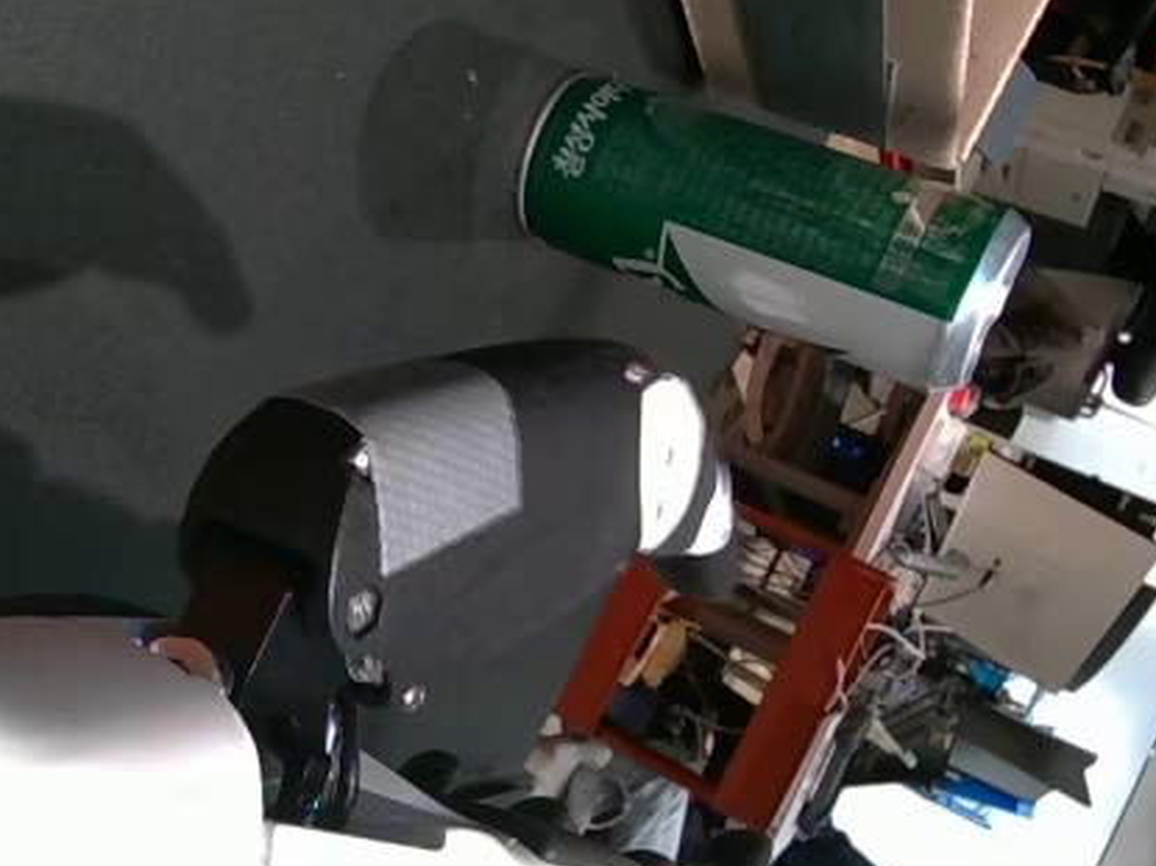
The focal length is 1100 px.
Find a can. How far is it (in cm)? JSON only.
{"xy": [842, 252], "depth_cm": 26.7}
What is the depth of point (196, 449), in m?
0.234
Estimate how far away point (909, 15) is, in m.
0.294
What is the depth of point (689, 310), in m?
0.484
